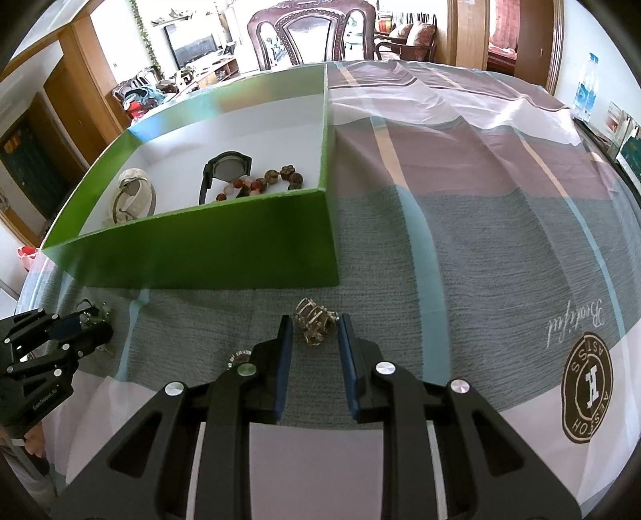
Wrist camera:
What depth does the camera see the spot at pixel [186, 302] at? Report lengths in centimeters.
15.1cm
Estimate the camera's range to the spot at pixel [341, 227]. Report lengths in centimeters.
16.6cm
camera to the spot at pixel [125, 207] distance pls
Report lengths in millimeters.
200mm
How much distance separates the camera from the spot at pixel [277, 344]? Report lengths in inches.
3.6in
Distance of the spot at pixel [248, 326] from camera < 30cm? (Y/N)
Y
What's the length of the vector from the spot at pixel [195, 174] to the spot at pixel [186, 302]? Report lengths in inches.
6.0in
